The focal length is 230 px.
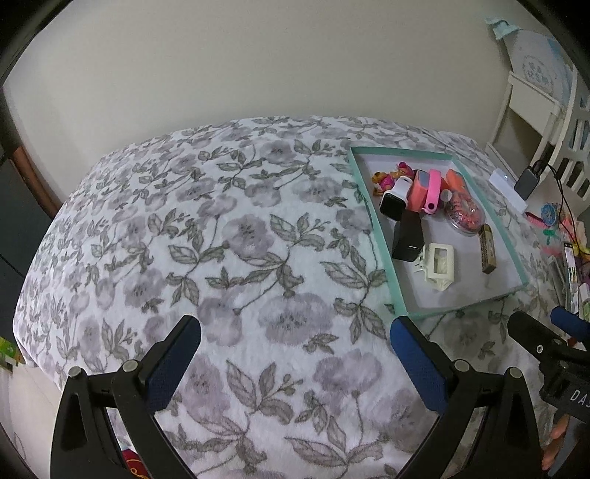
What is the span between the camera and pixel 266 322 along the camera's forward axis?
0.755 ft

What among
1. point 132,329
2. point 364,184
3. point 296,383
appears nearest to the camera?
point 296,383

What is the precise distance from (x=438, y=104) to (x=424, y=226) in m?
0.434

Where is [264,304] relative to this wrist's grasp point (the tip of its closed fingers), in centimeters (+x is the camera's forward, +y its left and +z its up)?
(11.2, 3.1, -2.0)

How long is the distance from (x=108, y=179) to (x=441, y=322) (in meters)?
0.763

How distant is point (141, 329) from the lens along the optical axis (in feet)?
0.743

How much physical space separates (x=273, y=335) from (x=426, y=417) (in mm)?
188

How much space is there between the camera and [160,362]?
67 millimetres

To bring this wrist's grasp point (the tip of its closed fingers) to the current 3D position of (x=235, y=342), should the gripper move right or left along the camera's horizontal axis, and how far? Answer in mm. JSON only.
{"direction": "left", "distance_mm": 61}

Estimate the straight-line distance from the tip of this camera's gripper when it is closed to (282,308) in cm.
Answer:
11.1

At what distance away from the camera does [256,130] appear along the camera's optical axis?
463mm

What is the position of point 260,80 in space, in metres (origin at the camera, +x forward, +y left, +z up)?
(0.438, 0.083, 0.429)

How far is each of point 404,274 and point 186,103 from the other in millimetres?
662

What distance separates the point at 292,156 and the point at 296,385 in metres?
0.362

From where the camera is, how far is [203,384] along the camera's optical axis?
194mm

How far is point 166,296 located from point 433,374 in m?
0.284

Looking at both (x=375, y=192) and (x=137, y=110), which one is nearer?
(x=375, y=192)

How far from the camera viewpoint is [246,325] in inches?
9.05

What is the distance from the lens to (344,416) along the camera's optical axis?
0.171m

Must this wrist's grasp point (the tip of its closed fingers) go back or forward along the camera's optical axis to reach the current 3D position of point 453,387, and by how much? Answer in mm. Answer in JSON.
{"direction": "back", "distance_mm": 77}

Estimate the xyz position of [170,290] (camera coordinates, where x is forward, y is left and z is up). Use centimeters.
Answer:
(25.6, 15.7, -4.7)

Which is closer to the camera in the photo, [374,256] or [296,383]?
[296,383]

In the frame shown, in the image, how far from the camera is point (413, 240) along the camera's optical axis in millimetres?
225

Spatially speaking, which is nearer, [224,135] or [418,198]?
[418,198]

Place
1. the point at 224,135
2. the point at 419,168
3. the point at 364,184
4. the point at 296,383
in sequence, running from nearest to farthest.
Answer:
1. the point at 296,383
2. the point at 364,184
3. the point at 419,168
4. the point at 224,135

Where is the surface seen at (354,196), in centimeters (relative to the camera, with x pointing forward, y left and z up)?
(32.4, -9.0, 8.5)

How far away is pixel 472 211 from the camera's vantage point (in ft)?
0.869
